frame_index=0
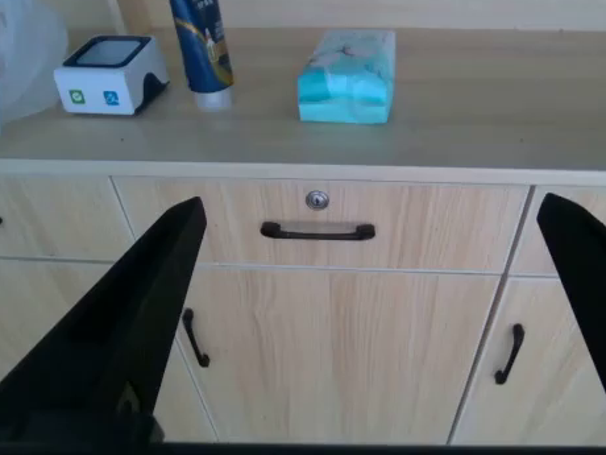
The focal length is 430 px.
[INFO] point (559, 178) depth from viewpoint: 342 mm
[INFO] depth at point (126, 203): 391 mm
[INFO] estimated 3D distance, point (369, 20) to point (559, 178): 534 mm
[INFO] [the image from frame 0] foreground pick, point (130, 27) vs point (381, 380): Point (381, 380)
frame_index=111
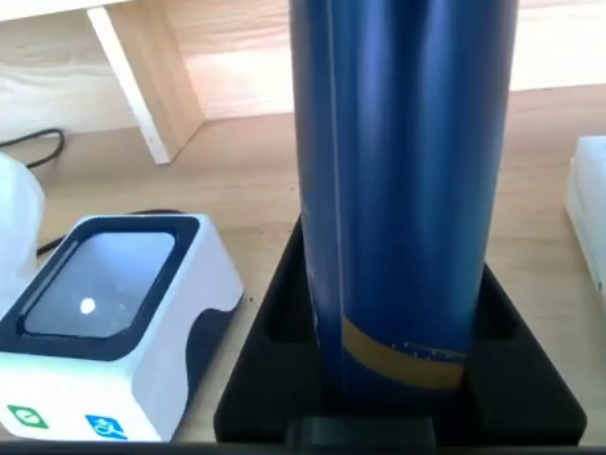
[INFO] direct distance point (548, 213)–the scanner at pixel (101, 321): 273 mm
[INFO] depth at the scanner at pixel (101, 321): 218 mm
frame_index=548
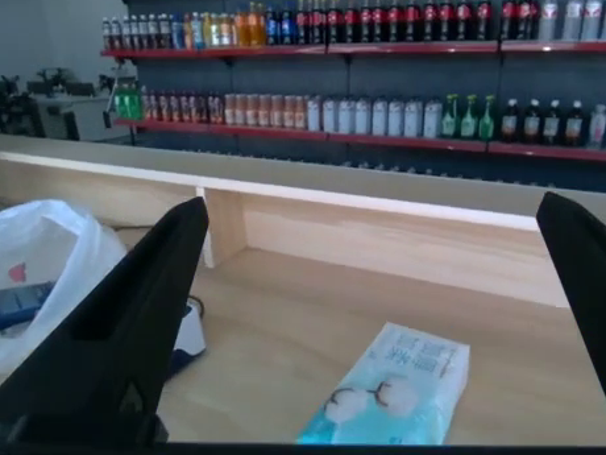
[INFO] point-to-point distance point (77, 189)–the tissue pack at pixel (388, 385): 927 mm
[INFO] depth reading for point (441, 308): 591 mm
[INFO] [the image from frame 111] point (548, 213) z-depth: 272 mm
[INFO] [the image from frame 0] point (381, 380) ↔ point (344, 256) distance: 251 mm
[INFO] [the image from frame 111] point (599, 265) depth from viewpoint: 214 mm
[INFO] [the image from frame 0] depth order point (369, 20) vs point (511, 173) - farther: Point (369, 20)
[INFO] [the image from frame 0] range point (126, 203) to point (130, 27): 475 mm
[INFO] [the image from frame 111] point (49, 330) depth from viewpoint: 218 mm
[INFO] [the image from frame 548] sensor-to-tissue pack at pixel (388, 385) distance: 404 mm
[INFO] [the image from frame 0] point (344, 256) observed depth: 403 mm
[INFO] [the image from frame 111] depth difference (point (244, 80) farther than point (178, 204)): 93 mm
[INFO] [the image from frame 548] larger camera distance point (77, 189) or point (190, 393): Point (77, 189)
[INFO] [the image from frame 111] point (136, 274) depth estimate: 240 mm
